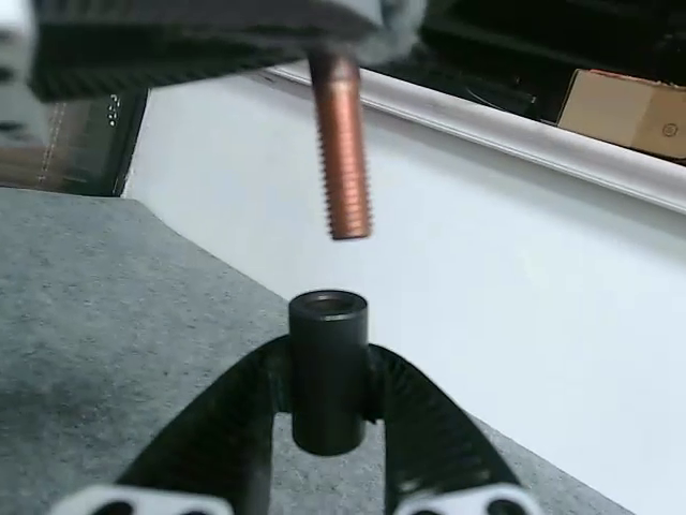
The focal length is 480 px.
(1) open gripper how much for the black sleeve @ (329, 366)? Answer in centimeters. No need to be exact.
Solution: about 2 centimeters
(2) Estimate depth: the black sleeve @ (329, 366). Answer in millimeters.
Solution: about 113 millimeters
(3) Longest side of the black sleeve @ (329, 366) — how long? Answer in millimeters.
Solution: about 40 millimeters
